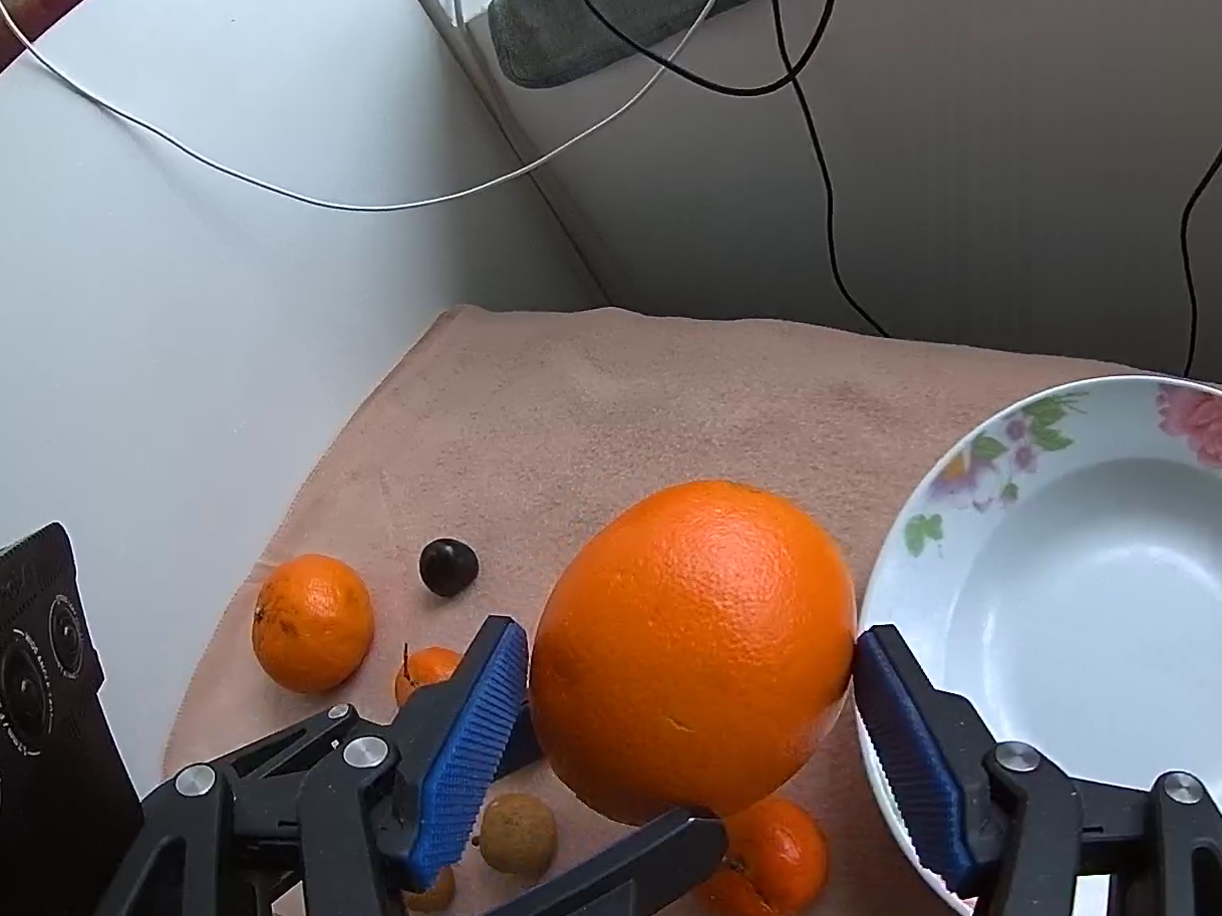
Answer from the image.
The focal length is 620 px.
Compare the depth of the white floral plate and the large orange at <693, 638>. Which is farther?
the white floral plate
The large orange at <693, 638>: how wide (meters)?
~0.061 metres
